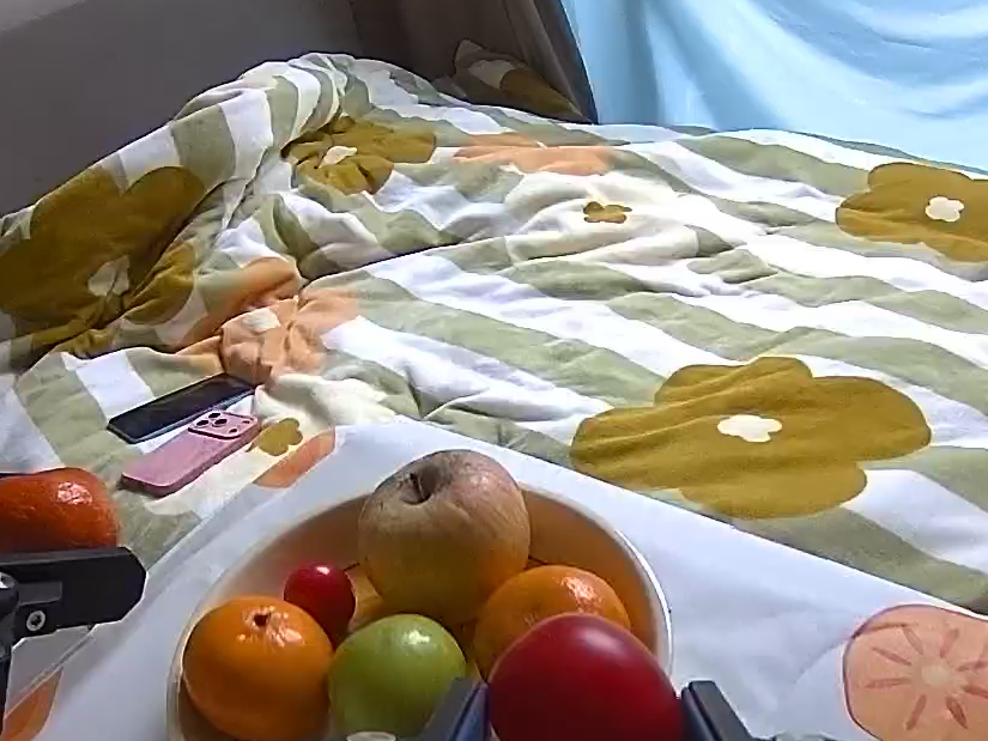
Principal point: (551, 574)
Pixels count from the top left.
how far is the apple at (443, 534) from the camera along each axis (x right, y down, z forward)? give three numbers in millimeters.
-50, 16, 338
